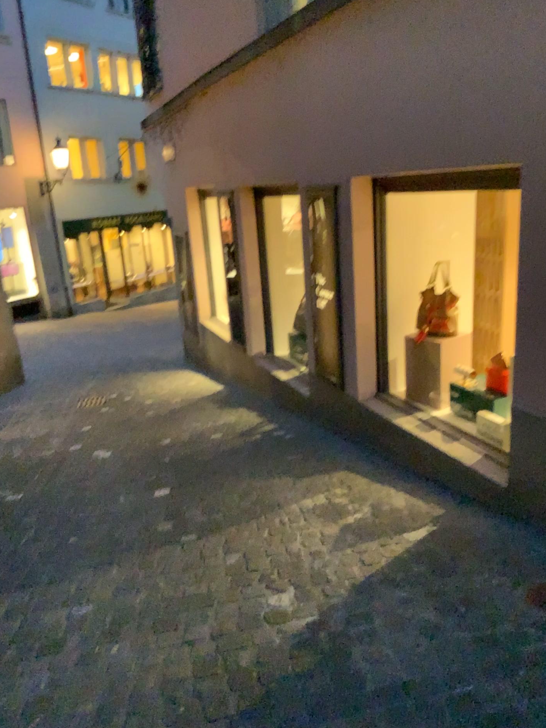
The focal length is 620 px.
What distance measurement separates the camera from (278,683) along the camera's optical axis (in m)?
1.95

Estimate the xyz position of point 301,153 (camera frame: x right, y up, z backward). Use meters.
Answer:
(0.21, 1.53, -4.50)

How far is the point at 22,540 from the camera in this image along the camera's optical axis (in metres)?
3.31

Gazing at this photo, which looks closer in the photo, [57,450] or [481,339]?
[481,339]

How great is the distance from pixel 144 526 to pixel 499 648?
1.94 m

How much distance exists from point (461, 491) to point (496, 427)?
488 mm

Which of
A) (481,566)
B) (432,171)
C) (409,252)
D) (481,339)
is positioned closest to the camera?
(481,566)

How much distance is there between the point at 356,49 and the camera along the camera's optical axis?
361 centimetres

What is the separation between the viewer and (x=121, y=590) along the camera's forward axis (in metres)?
2.69

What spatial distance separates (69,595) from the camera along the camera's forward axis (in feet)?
8.87

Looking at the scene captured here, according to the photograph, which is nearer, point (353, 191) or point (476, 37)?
point (476, 37)

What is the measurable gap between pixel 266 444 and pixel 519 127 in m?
2.74

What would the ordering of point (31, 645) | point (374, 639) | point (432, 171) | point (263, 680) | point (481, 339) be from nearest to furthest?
point (263, 680)
point (374, 639)
point (31, 645)
point (432, 171)
point (481, 339)

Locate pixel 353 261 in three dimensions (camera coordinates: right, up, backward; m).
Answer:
(0.54, 0.68, -4.08)

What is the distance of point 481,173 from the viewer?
114 inches

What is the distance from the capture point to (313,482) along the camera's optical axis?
3.68 meters

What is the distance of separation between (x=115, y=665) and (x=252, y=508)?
1.32 meters

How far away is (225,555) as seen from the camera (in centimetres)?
289

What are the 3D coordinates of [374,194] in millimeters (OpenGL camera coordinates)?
(641, 1071, -3900)

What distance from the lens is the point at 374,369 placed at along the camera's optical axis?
429 cm

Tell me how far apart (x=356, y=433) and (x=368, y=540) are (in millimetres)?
1643

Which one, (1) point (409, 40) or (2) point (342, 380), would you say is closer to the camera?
(1) point (409, 40)

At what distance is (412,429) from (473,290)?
4.25ft
